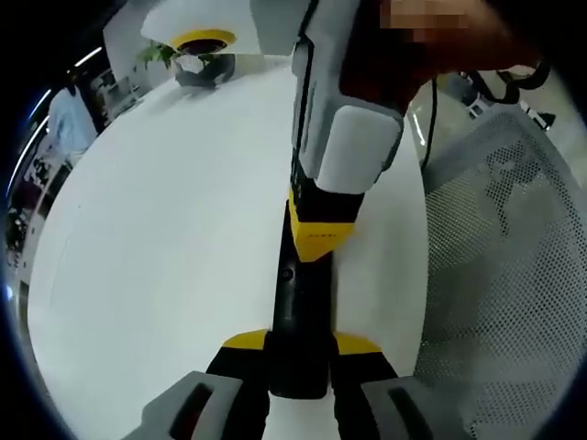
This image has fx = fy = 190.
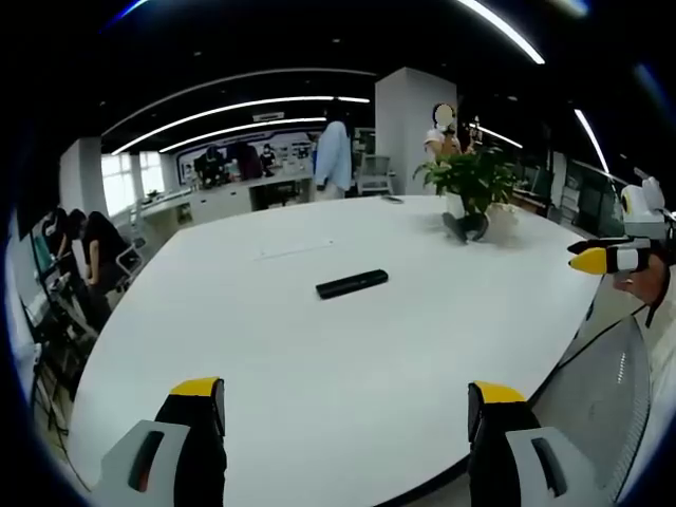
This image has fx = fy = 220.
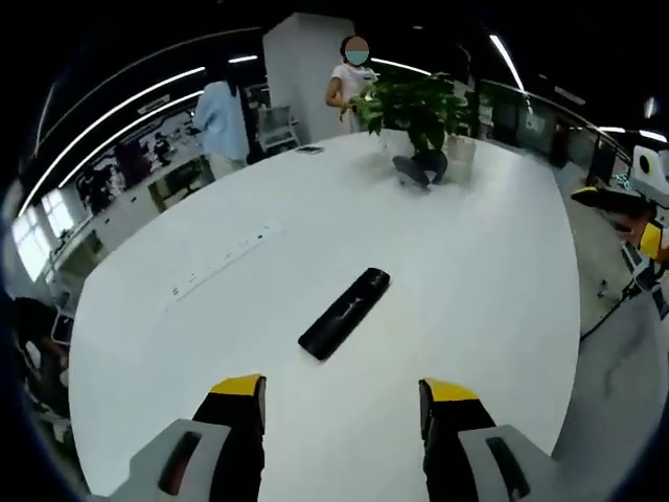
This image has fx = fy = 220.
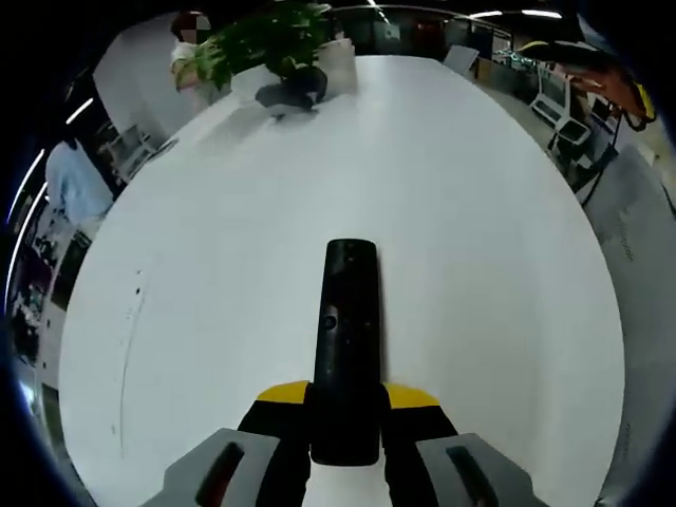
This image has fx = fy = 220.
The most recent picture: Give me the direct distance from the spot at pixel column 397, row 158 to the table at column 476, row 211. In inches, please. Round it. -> 4
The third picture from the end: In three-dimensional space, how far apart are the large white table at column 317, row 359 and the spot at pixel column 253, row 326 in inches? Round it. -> 5
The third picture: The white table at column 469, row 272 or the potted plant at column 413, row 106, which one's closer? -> white table
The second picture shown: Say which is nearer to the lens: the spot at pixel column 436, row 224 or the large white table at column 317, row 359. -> large white table at column 317, row 359
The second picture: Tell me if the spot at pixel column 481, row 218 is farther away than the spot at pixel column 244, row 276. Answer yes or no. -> yes
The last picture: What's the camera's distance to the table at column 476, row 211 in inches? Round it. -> 7
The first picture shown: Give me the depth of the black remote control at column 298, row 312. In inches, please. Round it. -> 5
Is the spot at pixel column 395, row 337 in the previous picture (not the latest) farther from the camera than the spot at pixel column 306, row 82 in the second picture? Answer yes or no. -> no
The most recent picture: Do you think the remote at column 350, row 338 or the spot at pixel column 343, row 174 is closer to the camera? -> remote at column 350, row 338
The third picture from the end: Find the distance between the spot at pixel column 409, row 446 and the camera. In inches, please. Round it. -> 7
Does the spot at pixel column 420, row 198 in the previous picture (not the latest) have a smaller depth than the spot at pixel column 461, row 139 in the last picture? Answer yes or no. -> no
